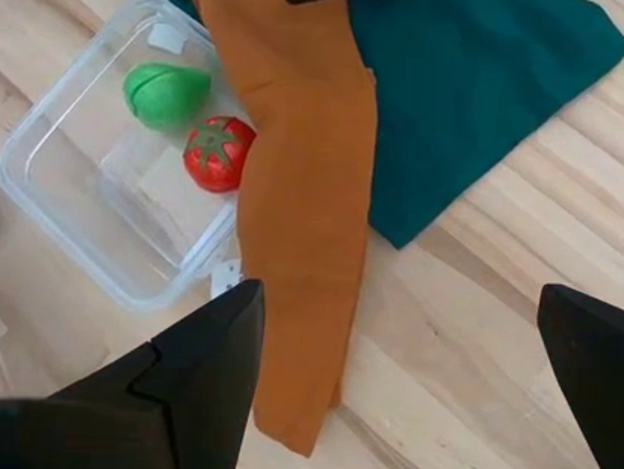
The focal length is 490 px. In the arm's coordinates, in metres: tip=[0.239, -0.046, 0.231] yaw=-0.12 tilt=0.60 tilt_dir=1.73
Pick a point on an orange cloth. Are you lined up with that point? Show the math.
Orange cloth: pixel (301, 79)
Going straight down, the gripper lands at: (431, 321)
Offset right in the picture ≈ -0.072 m
Offset up in the picture ≈ 0.143 m
Picture right, in the arm's axes = (cos(yaw), sin(yaw)) = (cos(-0.12), sin(-0.12)) = (0.993, -0.120)
Picture up, in the arm's axes = (-sin(yaw), cos(yaw)) = (0.120, 0.993)
Move = offset right × picture right + offset up × picture up = -0.072 × (0.993, -0.120) + 0.143 × (0.120, 0.993) = (-0.054, 0.151) m
New position = tip + move = (0.239, -0.046) + (-0.054, 0.151) = (0.185, 0.105) m
Distance to move = √((-0.054)² + 0.151²) = 0.160 m
Lined up (within 0.02 m)? 0.160 ≥ 0.02, so no
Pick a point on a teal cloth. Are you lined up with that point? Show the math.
Teal cloth: pixel (485, 44)
Going straight down, the gripper lands at: (431, 321)
Offset right in the picture ≈ 0.048 m
Offset up in the picture ≈ 0.202 m
Picture right, in the arm's axes = (cos(yaw), sin(yaw)) = (cos(-0.12), sin(-0.12)) = (0.993, -0.120)
Picture up, in the arm's axes = (-sin(yaw), cos(yaw)) = (0.120, 0.993)
Move = offset right × picture right + offset up × picture up = 0.048 × (0.993, -0.120) + 0.202 × (0.120, 0.993) = (0.072, 0.195) m
New position = tip + move = (0.239, -0.046) + (0.072, 0.195) = (0.311, 0.149) m
Distance to move = √(0.072² + 0.195²) = 0.208 m
Lined up (within 0.02 m)? 0.208 ≥ 0.02, so no
